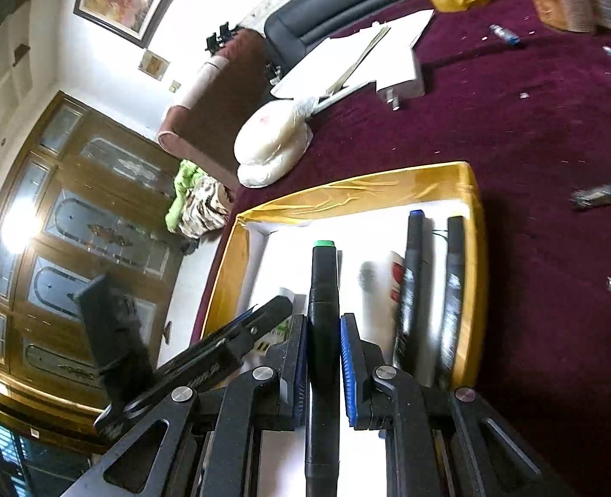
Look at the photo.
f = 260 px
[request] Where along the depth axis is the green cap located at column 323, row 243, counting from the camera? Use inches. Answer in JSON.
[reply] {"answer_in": 5.5}
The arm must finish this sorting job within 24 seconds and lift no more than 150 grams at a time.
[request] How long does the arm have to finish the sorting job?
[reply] 24 seconds
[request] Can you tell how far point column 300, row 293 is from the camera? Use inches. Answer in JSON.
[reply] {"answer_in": 8.2}
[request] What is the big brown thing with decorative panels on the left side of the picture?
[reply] It is a wooden door with patterned glass panels.
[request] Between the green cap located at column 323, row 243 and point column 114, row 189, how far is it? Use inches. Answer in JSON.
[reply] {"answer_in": 124.7}
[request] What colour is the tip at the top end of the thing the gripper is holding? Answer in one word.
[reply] Green
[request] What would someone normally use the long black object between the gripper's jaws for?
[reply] It is a marker pen, normally used for writing or drawing.
